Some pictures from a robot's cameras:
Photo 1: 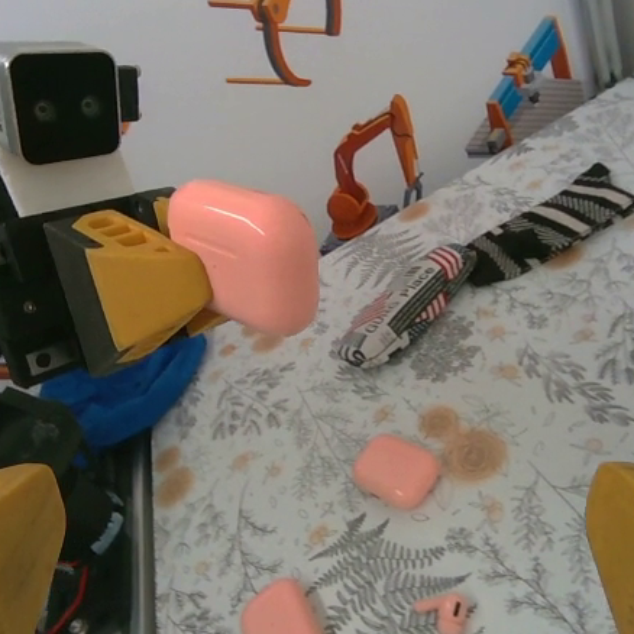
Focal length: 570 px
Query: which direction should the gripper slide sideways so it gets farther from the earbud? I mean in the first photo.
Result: left
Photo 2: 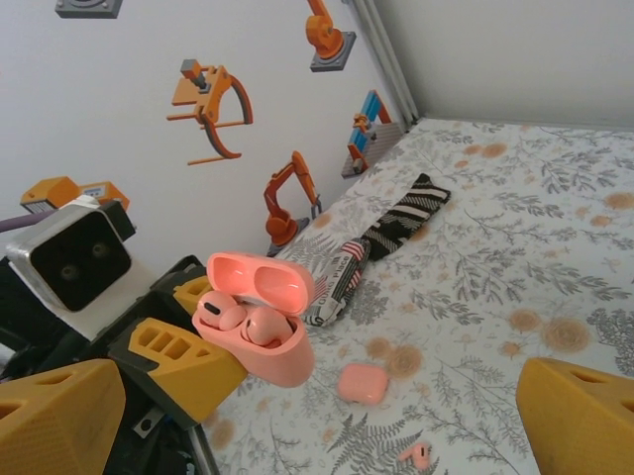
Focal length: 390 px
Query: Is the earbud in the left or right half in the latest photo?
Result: left
